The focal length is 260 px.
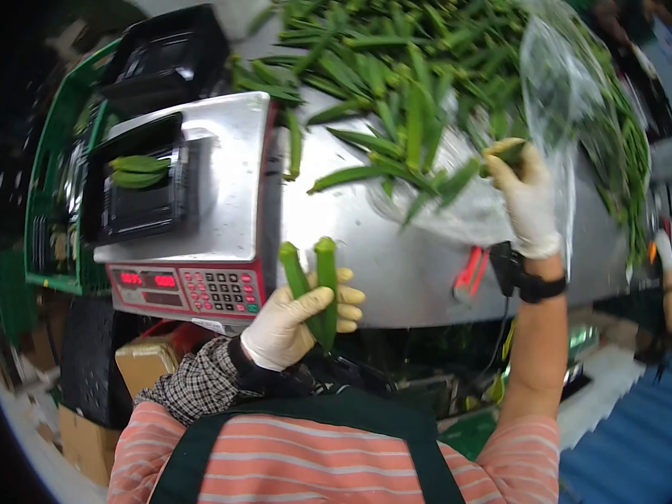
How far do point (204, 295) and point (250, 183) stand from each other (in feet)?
0.572

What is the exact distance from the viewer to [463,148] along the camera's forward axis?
394 mm

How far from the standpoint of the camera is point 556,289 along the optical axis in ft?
0.639

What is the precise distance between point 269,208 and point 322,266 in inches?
7.41

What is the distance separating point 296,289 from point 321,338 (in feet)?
0.215

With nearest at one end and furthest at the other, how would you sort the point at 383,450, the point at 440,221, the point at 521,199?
the point at 383,450 < the point at 521,199 < the point at 440,221

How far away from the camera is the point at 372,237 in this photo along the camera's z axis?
1.273 feet

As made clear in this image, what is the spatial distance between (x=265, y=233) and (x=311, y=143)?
0.537 ft

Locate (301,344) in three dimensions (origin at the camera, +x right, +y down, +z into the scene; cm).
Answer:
(-3.9, 9.9, 26.3)

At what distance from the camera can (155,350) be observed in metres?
0.660

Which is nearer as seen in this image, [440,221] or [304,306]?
[304,306]

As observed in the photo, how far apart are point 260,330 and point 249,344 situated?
21mm

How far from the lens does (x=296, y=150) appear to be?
37.1 centimetres

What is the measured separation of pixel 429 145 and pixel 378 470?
0.422m

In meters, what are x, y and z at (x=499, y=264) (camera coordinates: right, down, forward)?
(0.195, 0.015, 0.264)

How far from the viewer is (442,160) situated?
15.28 inches

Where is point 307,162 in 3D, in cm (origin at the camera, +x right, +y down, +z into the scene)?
(-4.7, -14.4, 39.8)

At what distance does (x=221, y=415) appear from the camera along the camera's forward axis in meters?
0.182

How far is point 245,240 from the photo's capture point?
281 millimetres

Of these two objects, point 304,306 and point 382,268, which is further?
point 382,268

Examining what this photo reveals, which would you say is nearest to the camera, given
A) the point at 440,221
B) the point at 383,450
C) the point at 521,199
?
the point at 383,450

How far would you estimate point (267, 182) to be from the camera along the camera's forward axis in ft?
1.267
